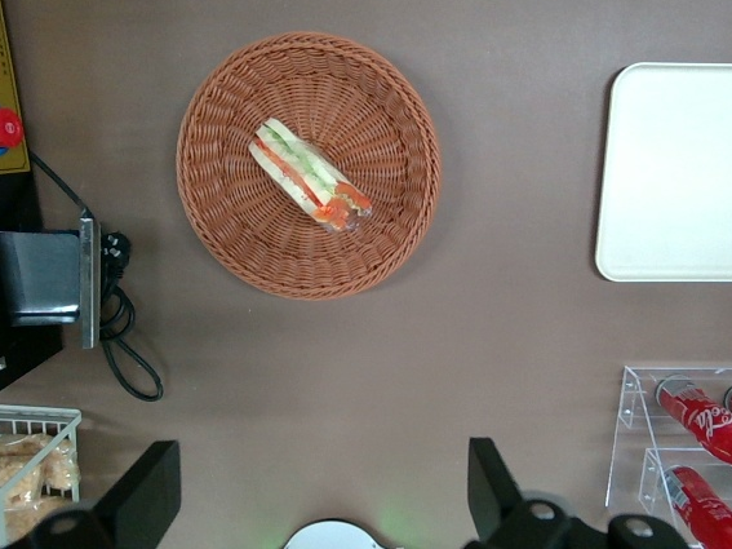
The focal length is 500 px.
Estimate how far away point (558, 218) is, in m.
0.626
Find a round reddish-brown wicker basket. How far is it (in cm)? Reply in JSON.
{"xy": [226, 239], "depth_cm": 58.2}
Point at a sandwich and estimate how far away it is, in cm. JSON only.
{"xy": [309, 176], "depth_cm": 49.9}
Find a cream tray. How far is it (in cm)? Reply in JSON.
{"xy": [690, 187], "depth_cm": 61.8}
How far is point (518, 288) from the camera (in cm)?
64.6
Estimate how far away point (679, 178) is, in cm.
61.5
